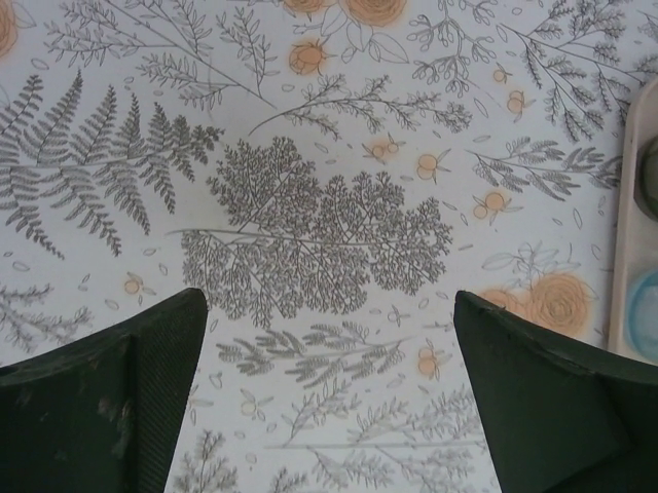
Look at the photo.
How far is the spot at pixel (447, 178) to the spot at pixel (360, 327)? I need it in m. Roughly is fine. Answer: 0.10 metres
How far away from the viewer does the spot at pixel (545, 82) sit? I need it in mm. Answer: 246 millimetres
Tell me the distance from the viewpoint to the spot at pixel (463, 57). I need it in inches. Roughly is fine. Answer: 9 inches
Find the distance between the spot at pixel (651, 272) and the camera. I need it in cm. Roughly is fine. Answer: 25 centimetres
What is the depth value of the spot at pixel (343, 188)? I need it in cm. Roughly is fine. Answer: 23 centimetres
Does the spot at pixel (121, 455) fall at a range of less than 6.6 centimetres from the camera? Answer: no
